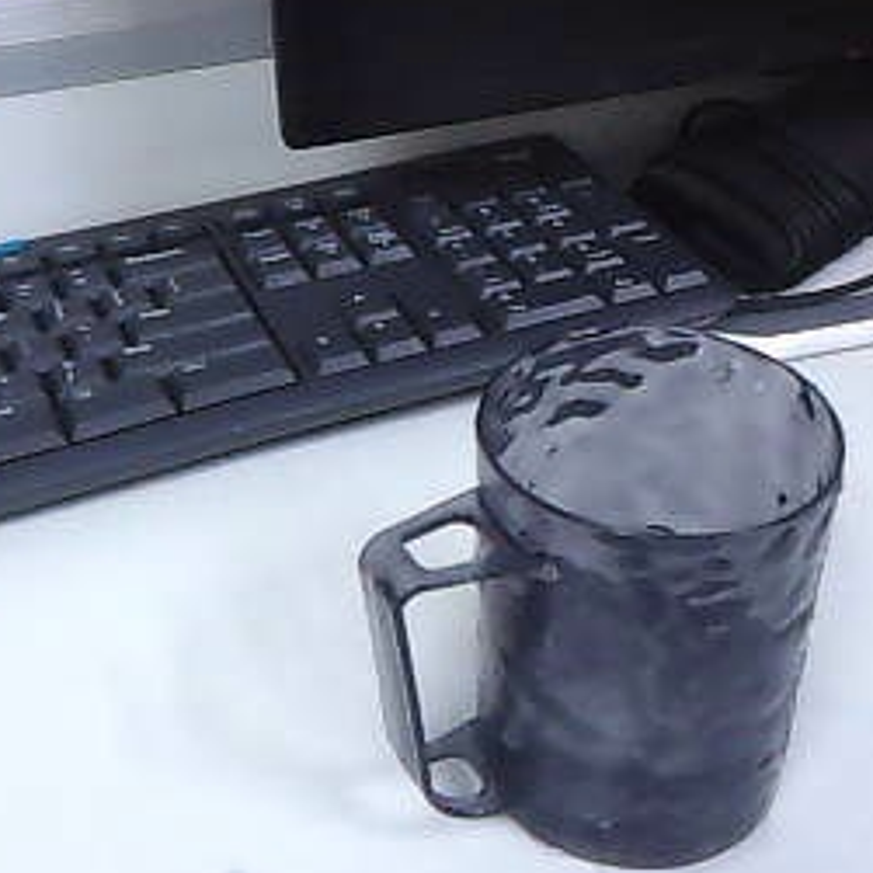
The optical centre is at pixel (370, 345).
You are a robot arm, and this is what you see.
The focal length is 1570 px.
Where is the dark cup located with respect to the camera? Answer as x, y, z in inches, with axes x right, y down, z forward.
[2.8, 1.2, 15.3]
